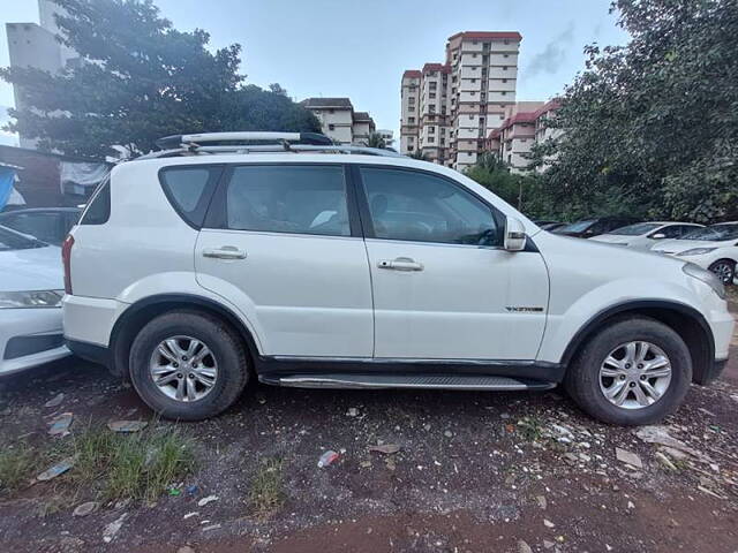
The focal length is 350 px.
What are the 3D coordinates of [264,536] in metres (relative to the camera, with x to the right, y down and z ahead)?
(-0.48, 1.19, 1.58)

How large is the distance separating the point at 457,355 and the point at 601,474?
1.02 metres

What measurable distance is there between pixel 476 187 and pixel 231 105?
1411 centimetres

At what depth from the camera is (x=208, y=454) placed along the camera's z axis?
2123 mm

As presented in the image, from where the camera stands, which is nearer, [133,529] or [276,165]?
[133,529]

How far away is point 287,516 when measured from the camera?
169cm

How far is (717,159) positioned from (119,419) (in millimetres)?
10959

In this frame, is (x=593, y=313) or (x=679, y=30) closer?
(x=593, y=313)

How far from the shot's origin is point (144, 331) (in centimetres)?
235

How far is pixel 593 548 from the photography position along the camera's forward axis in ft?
5.07

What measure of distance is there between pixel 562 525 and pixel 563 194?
17.1 meters

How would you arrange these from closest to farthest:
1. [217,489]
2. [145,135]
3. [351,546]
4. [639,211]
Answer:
[351,546] → [217,489] → [145,135] → [639,211]

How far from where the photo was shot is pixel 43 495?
1815 mm

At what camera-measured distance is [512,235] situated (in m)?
2.15

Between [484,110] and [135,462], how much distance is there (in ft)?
211

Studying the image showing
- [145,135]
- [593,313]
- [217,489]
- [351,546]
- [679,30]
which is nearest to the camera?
[351,546]

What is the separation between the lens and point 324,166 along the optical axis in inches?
94.7

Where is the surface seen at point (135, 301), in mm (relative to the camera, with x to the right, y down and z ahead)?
(-1540, 163, 2285)

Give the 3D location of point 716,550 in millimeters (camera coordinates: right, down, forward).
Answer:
(1557, 1226, 1552)

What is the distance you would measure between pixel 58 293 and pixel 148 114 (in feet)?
33.7

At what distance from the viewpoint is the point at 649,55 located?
9531 millimetres

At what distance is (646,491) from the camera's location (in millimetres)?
1885

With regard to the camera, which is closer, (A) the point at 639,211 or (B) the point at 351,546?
(B) the point at 351,546
